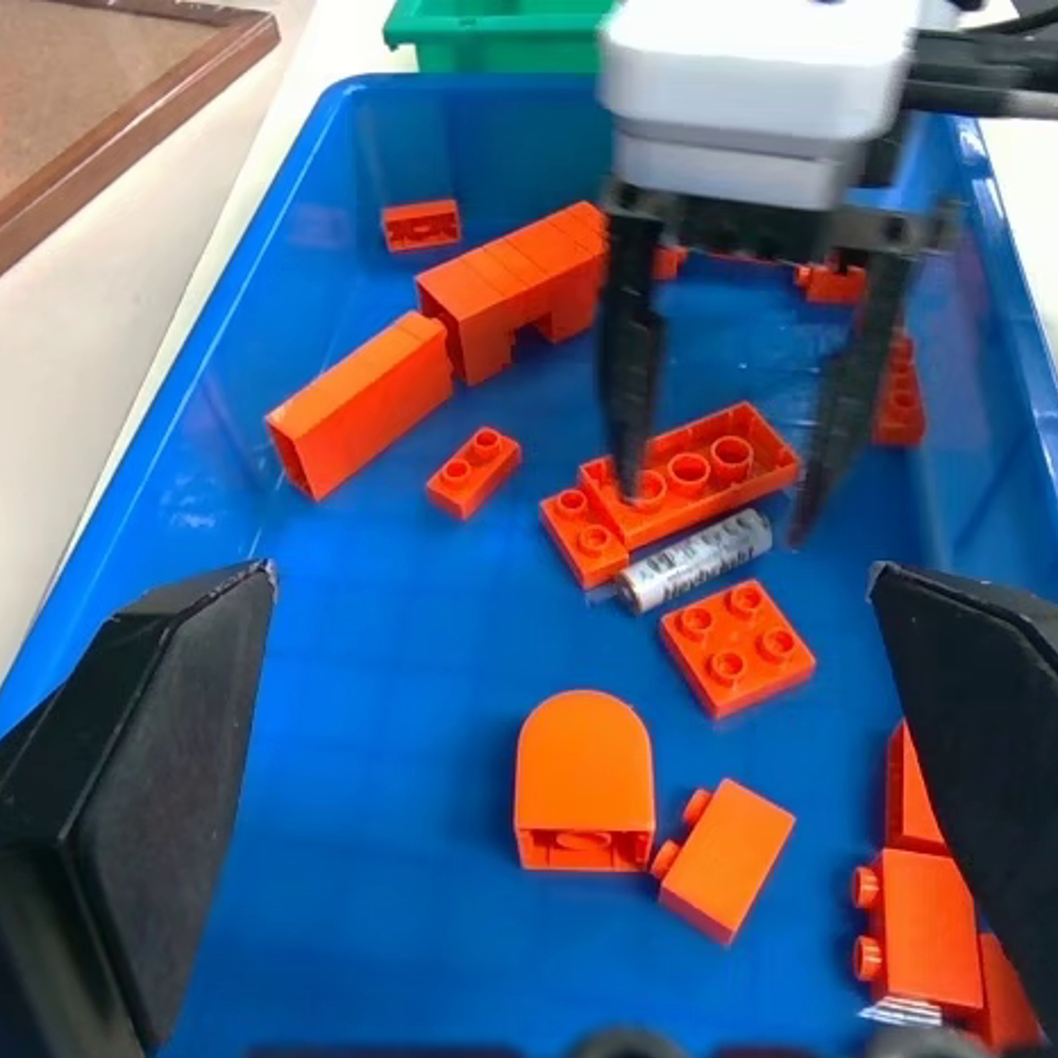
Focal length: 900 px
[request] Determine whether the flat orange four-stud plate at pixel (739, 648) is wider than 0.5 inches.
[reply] Yes.
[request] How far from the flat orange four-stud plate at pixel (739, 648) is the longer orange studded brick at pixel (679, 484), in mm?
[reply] 50
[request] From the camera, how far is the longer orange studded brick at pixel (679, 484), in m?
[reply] 0.248
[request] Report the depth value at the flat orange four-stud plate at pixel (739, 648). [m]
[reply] 0.223
